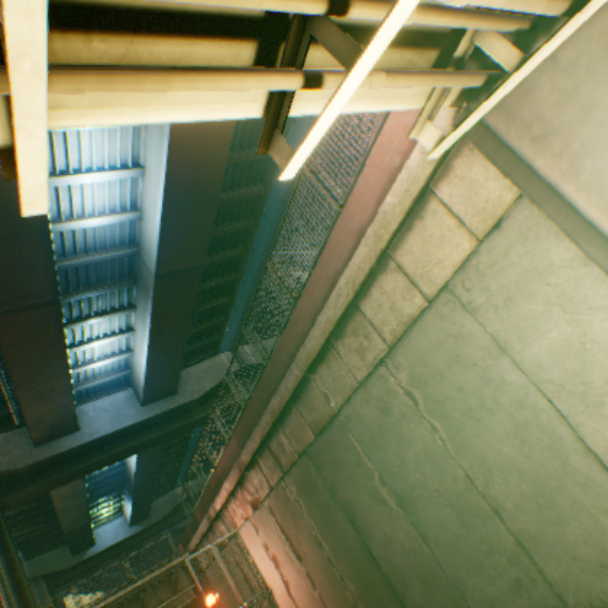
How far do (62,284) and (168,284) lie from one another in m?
3.83

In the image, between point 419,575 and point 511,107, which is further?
point 419,575

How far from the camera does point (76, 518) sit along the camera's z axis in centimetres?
3284

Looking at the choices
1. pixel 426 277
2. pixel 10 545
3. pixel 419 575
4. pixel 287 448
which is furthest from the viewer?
pixel 10 545

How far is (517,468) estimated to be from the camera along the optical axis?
250 inches

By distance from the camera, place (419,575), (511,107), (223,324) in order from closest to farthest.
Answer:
1. (511,107)
2. (419,575)
3. (223,324)

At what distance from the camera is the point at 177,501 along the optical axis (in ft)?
151

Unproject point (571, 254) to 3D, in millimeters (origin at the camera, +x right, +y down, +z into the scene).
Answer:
(2910, -502, 5258)

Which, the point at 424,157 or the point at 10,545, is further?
the point at 10,545

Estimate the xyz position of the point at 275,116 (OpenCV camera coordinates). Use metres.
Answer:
(-0.22, -1.40, 3.76)

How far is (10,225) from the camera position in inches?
494

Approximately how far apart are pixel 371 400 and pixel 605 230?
199 inches

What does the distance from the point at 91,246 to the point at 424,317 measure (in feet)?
45.2

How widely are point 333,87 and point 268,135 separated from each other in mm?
635

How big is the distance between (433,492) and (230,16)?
7.36m

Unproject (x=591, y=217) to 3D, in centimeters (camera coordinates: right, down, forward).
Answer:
(258, -74, 438)

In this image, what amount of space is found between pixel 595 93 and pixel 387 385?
5167 mm

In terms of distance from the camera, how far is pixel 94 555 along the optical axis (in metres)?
40.9

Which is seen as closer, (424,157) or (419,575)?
(424,157)

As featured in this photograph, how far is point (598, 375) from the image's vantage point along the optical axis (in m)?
5.29

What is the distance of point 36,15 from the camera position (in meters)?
1.79

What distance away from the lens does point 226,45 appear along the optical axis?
3407mm

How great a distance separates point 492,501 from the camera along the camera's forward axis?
680cm
